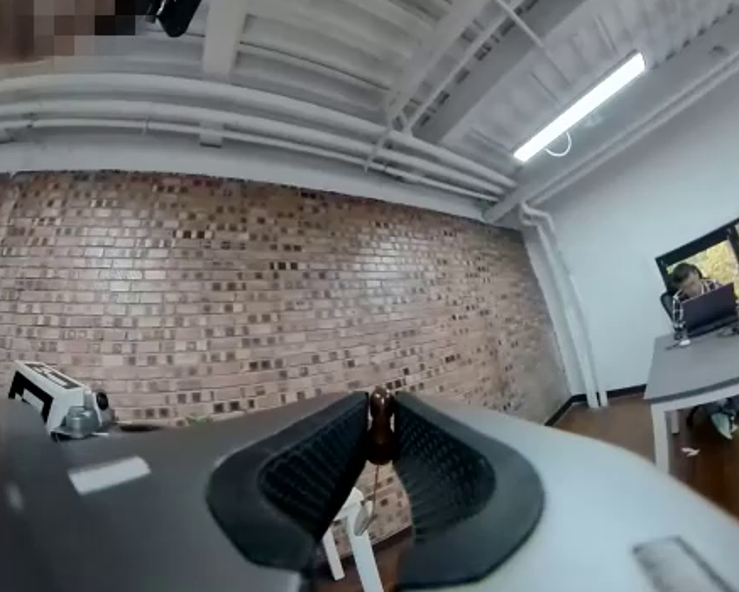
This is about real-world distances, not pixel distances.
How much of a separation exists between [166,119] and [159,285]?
0.952 m

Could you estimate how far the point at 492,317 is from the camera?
217.3cm

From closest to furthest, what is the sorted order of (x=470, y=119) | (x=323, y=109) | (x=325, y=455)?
(x=325, y=455), (x=323, y=109), (x=470, y=119)

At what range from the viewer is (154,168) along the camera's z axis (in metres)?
1.166

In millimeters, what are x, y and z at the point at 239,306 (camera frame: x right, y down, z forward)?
(-672, 64, 1249)

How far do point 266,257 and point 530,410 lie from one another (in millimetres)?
2540

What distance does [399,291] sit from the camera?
5.793 feet

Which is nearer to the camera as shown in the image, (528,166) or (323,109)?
(323,109)

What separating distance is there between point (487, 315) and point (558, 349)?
141.2 centimetres

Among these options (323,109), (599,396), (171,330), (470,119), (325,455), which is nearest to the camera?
(325,455)

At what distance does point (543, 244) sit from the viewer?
8.325ft

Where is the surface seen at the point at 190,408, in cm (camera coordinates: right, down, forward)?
(-82.2, 52.8, 100.9)

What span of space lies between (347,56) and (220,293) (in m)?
1.633

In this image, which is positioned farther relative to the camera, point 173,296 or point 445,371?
point 445,371

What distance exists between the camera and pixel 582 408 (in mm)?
2175

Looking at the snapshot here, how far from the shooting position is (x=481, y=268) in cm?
231.6

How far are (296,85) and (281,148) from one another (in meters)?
0.457

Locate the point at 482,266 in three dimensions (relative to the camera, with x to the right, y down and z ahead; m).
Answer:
(1.111, -0.280, 2.344)

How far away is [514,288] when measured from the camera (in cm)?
251.0

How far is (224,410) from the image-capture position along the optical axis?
1.080m

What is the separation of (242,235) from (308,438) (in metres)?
1.513

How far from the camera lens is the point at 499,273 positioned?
2449 millimetres

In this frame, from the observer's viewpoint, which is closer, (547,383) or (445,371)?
(445,371)
